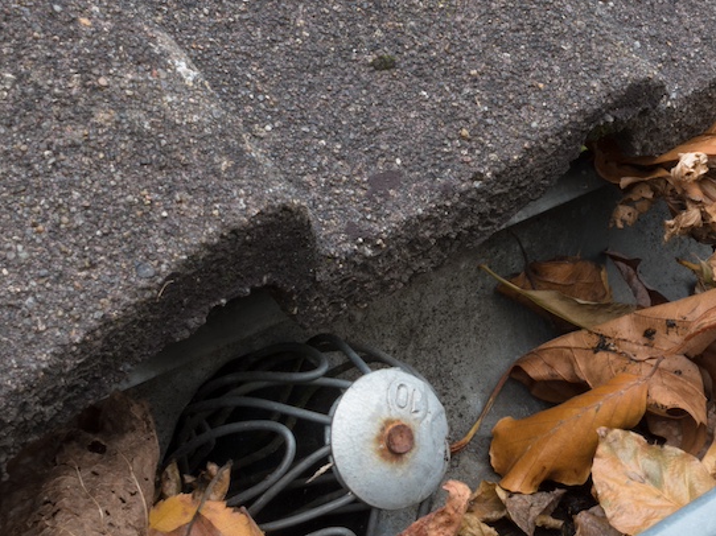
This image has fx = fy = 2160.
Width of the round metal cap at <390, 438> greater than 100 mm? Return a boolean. False
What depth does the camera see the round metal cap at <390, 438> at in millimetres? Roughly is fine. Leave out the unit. 917
